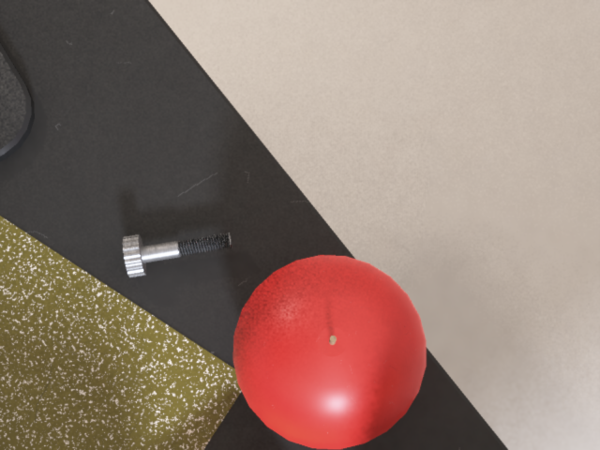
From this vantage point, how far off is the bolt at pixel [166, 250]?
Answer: 46.2 centimetres.
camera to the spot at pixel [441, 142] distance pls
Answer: The camera is 137.8 centimetres from the spot at pixel [441, 142].
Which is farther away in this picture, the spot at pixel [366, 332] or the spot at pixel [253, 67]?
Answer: It would be the spot at pixel [253, 67].
